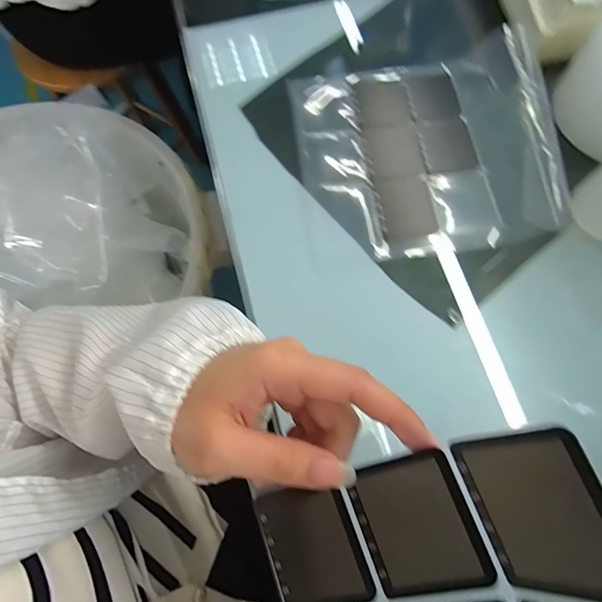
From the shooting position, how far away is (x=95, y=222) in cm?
58.6

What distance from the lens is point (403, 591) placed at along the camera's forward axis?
170mm

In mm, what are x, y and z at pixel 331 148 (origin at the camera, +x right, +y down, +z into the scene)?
(28, -139, 358)

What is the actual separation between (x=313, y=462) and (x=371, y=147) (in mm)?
289

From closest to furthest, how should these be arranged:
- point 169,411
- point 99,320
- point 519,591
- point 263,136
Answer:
1. point 519,591
2. point 169,411
3. point 99,320
4. point 263,136

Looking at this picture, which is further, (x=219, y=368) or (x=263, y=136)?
(x=263, y=136)

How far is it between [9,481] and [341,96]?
379 mm

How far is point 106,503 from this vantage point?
0.263m

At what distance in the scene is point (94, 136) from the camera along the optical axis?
0.572m

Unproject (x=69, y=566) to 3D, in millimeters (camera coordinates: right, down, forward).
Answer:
(-133, 153, 226)

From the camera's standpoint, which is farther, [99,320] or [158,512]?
[158,512]

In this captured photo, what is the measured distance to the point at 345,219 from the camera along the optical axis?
1.122 ft

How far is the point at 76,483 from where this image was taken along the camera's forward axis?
24.8cm

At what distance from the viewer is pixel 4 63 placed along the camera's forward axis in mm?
1521

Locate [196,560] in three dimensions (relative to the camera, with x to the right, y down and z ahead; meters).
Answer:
(-0.086, 0.215, 0.325)

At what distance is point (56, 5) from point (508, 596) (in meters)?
0.945

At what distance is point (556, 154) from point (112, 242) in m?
0.577

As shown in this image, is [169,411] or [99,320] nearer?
[169,411]

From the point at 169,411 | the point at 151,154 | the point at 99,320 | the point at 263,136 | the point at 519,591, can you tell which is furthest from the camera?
the point at 151,154

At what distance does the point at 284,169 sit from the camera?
0.358 m

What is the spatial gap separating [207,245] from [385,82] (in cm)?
32.0

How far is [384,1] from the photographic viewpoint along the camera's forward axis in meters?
0.437

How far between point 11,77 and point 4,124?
4.369ft
